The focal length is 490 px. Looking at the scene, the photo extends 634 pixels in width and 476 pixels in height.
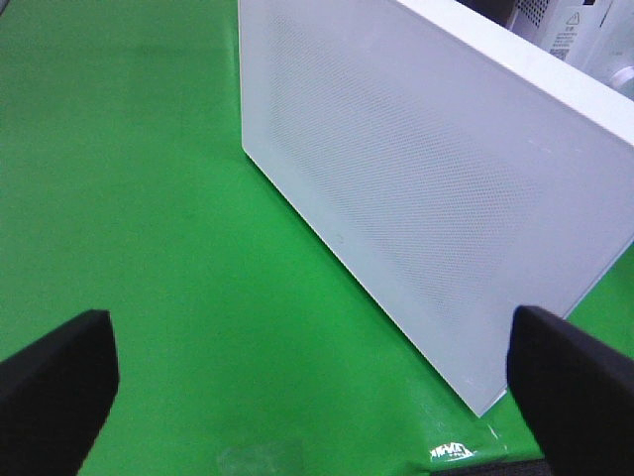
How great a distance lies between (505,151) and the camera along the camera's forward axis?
0.801 feet

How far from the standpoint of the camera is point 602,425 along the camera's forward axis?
87 millimetres

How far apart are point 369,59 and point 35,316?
1.100ft

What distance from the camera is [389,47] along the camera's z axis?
0.936 feet

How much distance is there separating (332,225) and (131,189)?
22.1 cm

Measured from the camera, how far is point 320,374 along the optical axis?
387mm

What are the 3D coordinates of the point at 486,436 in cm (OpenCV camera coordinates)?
(12.6, 16.2, 36.2)

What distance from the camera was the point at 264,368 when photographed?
38.7 centimetres

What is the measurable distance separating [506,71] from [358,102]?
120mm

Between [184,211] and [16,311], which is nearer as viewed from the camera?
[16,311]

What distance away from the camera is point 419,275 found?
1.149ft

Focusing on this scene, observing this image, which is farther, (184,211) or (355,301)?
(184,211)

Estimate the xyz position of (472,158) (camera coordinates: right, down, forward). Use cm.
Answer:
(8.5, -3.1, 26.5)

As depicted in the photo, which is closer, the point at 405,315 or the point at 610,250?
the point at 610,250

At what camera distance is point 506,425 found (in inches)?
14.50

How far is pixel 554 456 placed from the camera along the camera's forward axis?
0.10 metres

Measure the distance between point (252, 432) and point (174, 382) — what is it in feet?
0.23
